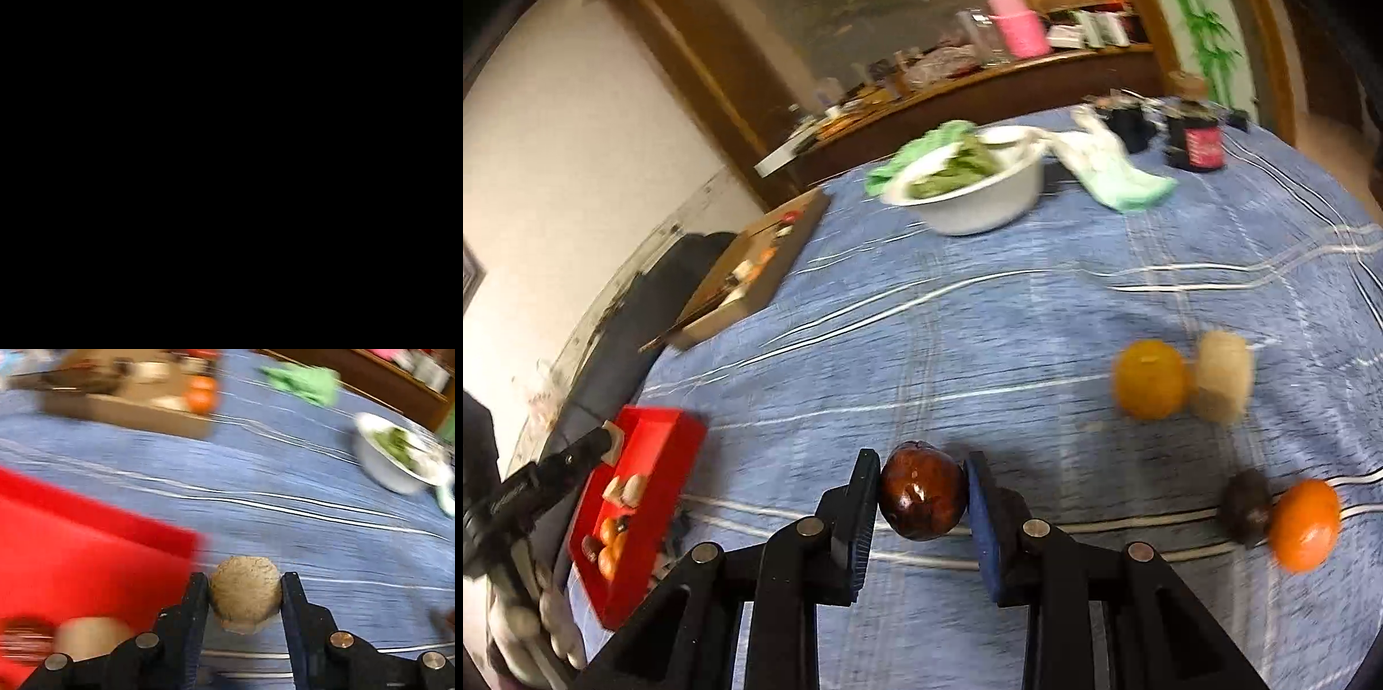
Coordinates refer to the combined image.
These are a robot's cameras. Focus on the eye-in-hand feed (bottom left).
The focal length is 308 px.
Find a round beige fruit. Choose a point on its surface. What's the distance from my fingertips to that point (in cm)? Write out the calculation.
Where the fingertips would meet: at (243, 580), depth ≈ 13.1 cm
Round beige fruit: at (244, 593), depth ≈ 11.2 cm
Forward = object depth − fingertip depth = 11.2 − 13.1 = -1.9 cm
Right of the fingertips ≈ 0.0 cm
Down from the fingertips ≈ 0.0 cm
Straight-line distance = √(forward² + right² + down²) = √((-1.9)² + 0.0² + 0.0²) = 1.9 cm
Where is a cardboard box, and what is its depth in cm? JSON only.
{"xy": [145, 379], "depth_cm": 37.0}
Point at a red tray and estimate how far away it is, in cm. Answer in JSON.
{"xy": [55, 514], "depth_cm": 20.1}
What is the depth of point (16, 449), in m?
0.234
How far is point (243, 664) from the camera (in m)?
0.183
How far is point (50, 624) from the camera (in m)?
0.152
